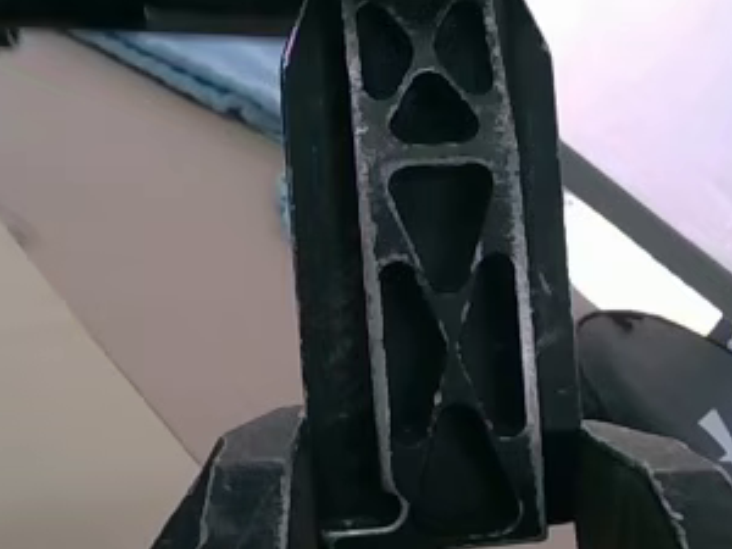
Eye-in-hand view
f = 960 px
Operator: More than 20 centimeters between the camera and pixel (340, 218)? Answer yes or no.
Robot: No
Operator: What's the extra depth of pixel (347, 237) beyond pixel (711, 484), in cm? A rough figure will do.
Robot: 2 centimeters
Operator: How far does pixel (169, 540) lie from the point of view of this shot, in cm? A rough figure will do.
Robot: 7 centimeters
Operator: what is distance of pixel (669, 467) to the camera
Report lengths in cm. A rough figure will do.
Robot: 8 centimeters
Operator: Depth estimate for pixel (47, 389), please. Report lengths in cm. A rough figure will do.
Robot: 35 centimeters
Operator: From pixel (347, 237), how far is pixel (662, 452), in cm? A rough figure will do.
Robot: 4 centimeters
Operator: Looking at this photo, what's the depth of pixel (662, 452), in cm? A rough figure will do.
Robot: 8 centimeters
